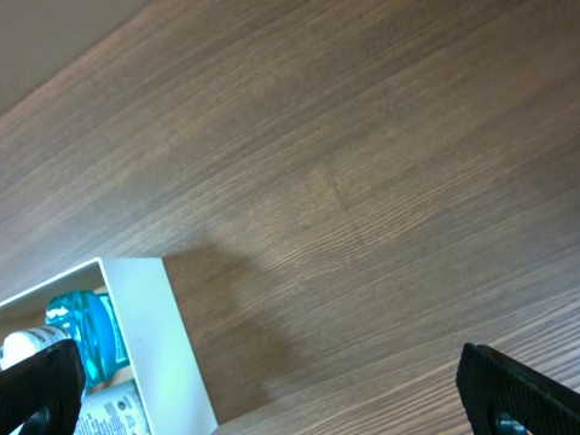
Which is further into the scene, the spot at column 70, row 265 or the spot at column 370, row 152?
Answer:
the spot at column 70, row 265
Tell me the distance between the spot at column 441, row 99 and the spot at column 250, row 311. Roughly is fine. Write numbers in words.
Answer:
twenty-eight centimetres
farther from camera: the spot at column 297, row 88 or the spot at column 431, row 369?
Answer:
the spot at column 297, row 88
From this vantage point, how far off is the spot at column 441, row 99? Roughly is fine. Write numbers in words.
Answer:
thirty-eight centimetres
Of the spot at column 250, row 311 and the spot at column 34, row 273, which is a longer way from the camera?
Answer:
the spot at column 34, row 273
